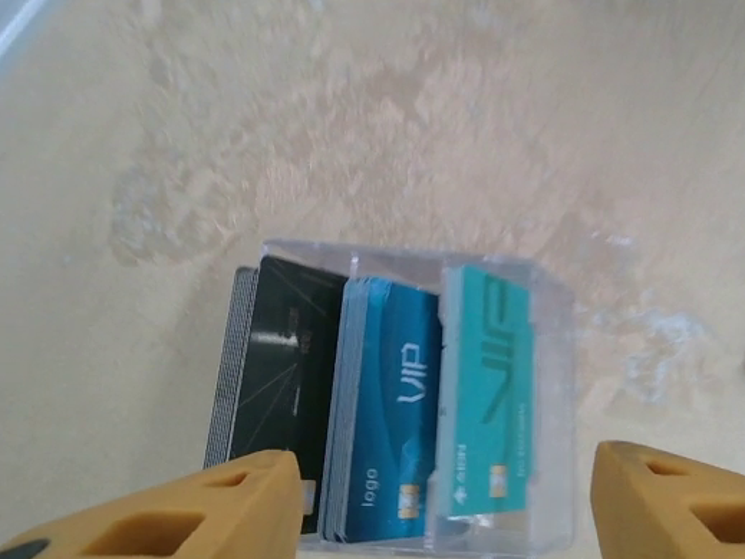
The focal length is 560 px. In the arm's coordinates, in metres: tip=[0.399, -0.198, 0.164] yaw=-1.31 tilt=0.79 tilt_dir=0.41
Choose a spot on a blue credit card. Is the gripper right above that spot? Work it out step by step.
Blue credit card: pixel (392, 462)
Spot straight below the gripper: (484, 459)
Gap right in the image ≈ -0.030 m
Gap up in the image ≈ -0.001 m
Image right, in the arm's axes = (cos(yaw), sin(yaw)) = (cos(-1.31), sin(-1.31)) = (0.258, -0.966)
Image up, in the arm's axes = (-sin(yaw), cos(yaw)) = (0.966, 0.258)
Move = gap right × image right + gap up × image up = -0.030 × (0.258, -0.966) + (-0.001) × (0.966, 0.258) = (-0.009, 0.029) m
Target = tip + move = (0.399, -0.198) + (-0.009, 0.029) = (0.390, -0.169) m
Distance to move = √((-0.009)² + 0.029²) = 0.030 m
Lined up (within 0.02 m)? 0.030 ≥ 0.02, so no
